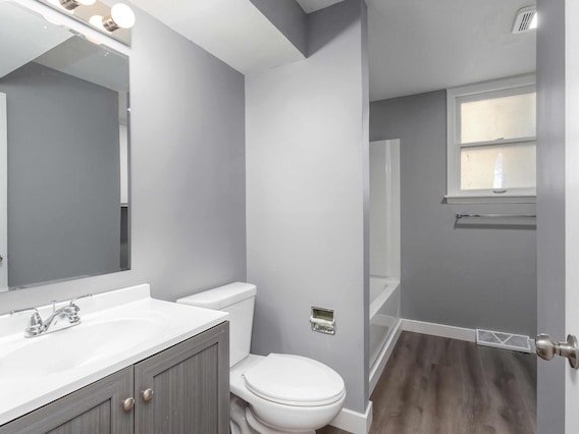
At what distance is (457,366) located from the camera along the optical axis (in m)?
2.46

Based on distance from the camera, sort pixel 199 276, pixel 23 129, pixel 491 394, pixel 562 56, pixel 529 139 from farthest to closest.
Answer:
pixel 529 139
pixel 491 394
pixel 199 276
pixel 23 129
pixel 562 56

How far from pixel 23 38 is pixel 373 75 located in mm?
2484

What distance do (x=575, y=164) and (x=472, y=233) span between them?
104 inches

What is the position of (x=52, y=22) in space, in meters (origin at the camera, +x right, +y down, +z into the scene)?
(-0.92, -0.75, 1.18)

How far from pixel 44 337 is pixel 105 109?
37.0 inches

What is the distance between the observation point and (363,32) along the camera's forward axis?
1.75 m

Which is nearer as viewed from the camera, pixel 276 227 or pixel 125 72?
pixel 125 72

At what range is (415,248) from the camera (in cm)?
318

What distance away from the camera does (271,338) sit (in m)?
2.04

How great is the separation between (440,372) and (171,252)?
87.6 inches

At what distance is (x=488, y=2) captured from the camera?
1.80 m

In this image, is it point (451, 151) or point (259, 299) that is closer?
point (259, 299)

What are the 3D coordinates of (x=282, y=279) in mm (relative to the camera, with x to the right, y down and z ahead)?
(-43, 416, 2006)

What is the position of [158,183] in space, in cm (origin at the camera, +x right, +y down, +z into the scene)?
(-66, -17, 152)

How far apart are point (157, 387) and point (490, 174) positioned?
326 cm

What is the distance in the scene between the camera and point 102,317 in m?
1.22

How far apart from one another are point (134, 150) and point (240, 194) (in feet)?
2.55

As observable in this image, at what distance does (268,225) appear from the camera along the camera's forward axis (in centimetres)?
206

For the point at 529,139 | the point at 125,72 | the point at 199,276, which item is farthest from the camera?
the point at 529,139

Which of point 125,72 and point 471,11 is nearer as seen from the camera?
point 125,72

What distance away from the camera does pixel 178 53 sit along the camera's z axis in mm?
1631

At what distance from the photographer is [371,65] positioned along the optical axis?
259cm
